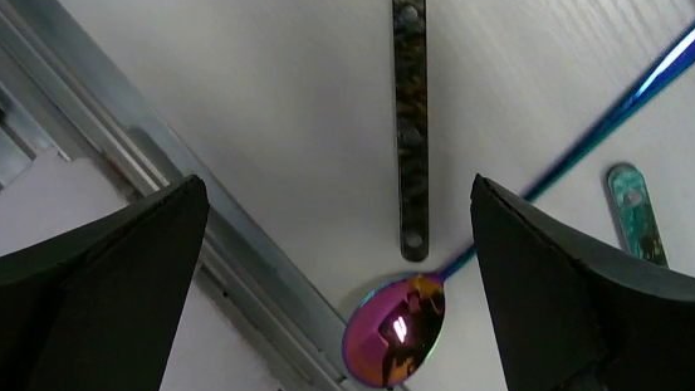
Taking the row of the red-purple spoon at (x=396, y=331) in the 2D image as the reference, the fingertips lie above it.
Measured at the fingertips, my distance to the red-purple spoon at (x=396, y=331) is 9.2 centimeters.
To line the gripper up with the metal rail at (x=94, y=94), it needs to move 11.2 centimeters left.
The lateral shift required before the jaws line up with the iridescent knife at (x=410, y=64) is 2.5 centimeters right.
